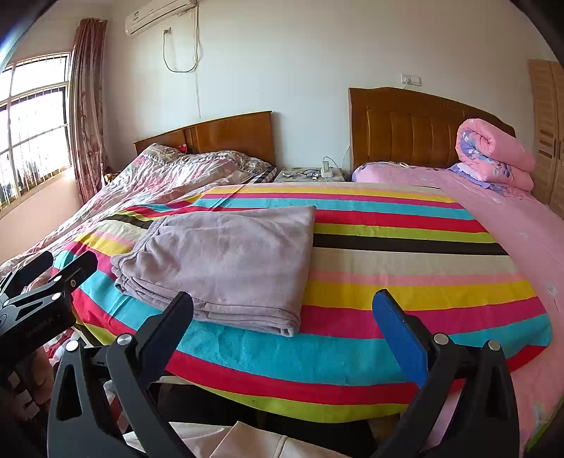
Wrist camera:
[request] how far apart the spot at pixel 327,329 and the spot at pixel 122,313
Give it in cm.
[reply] 30.9
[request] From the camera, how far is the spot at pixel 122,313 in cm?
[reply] 25.9
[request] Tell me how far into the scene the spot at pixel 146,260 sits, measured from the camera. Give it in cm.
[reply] 29.2
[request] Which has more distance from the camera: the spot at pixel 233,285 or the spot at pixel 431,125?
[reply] spot at pixel 431,125
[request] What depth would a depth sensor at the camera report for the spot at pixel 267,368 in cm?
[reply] 19.9
